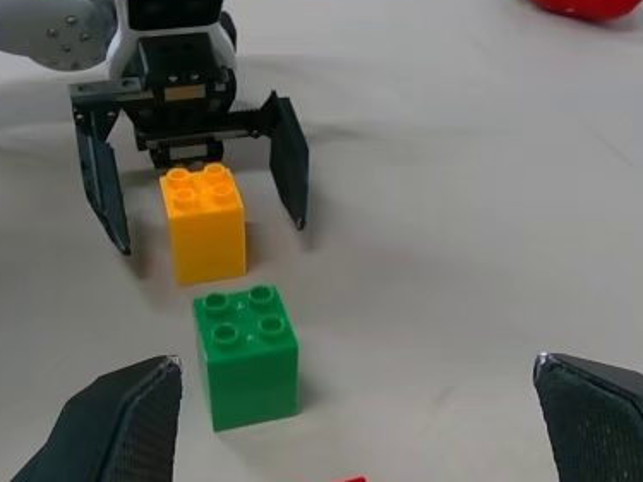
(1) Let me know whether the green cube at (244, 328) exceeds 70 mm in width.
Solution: No
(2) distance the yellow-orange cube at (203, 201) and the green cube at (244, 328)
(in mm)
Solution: 73 mm
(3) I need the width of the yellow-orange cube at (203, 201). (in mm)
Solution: 30 mm
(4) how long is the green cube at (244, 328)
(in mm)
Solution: 46 mm
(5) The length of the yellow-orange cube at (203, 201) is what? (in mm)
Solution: 47 mm
